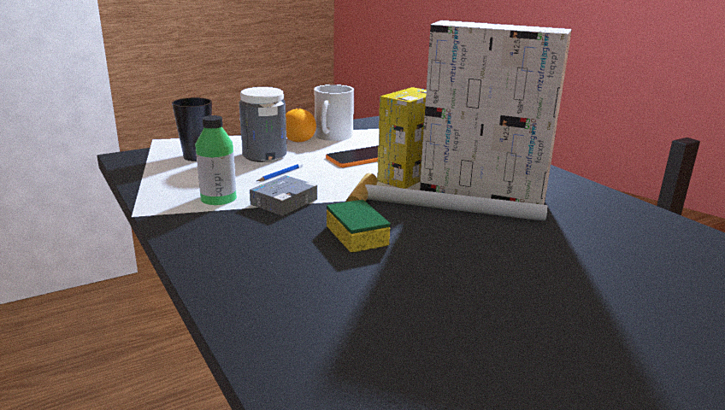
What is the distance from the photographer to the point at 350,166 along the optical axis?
112.6cm

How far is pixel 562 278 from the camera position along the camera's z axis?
29.94 inches

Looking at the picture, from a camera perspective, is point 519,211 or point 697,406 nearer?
point 697,406

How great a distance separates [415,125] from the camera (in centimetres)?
99.9

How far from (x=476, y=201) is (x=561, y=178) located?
0.253 m

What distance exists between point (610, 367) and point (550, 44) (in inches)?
18.32

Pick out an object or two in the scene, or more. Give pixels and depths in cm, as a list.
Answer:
- box [401,137]: 99.6 cm
- sponge [357,225]: 80.8 cm
- phone [354,156]: 115.6 cm

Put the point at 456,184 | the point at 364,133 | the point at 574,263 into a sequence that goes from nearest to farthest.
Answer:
the point at 574,263 < the point at 456,184 < the point at 364,133

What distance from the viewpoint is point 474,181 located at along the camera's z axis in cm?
96.7

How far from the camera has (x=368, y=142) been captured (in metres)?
1.271

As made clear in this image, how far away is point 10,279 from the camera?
2.311 metres

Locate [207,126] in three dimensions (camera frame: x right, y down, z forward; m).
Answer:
(-0.238, -0.120, 0.912)

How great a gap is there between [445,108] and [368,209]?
0.218 m

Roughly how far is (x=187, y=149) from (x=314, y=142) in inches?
10.57

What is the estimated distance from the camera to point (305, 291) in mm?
717

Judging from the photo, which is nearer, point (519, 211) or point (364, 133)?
point (519, 211)

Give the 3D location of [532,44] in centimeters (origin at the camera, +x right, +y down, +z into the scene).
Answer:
(24.5, -23.1, 85.6)

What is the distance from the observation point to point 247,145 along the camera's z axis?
1129 mm
